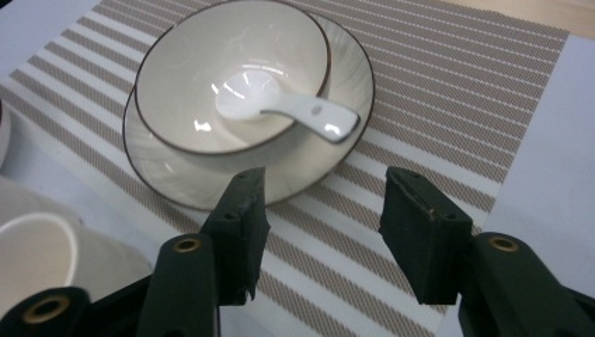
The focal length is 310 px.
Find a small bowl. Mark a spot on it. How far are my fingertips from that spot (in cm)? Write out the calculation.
Where the fingertips would meet: pixel (321, 192), depth ≈ 11.2 cm
Small bowl: pixel (240, 37), depth ≈ 21.0 cm
Forward = object depth - fingertip depth = 21.0 - 11.2 = 9.8 cm
Right of the fingertips ≈ -4.8 cm
Down from the fingertips ≈ -10.0 cm
Straight-line distance = √(forward² + right² + down²) = √(9.8² + (-4.8)² + (-10.0)²) = 14.8 cm
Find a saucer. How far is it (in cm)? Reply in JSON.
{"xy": [188, 177], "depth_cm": 21.5}
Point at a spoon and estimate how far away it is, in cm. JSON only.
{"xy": [250, 96], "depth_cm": 20.6}
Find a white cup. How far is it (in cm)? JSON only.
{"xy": [56, 254], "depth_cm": 17.3}
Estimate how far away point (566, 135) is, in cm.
20.2
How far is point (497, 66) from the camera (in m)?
0.23
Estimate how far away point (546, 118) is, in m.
0.21
